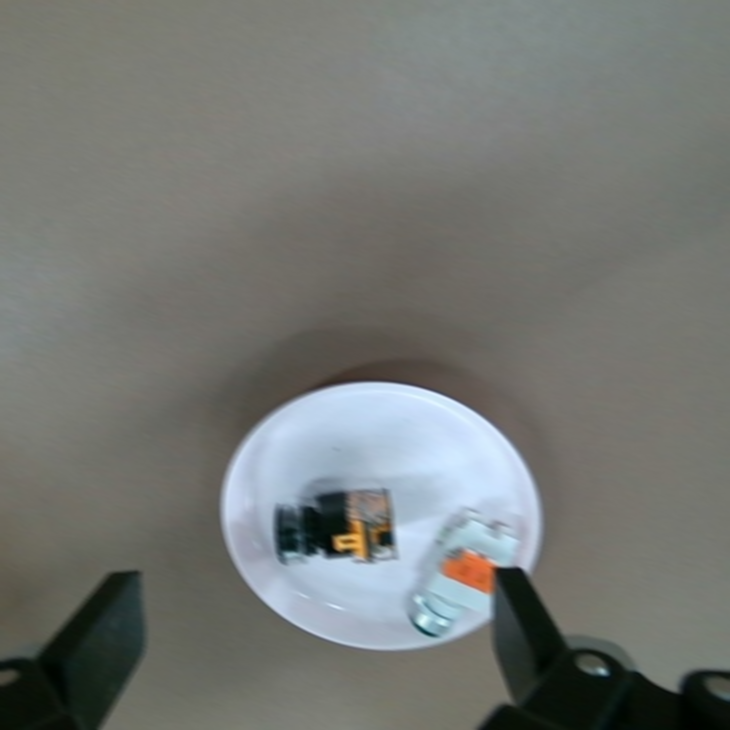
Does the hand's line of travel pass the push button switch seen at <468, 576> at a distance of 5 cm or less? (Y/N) N
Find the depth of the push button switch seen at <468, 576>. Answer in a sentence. Measured from the camera, the push button switch seen at <468, 576> is 34.1 cm away.
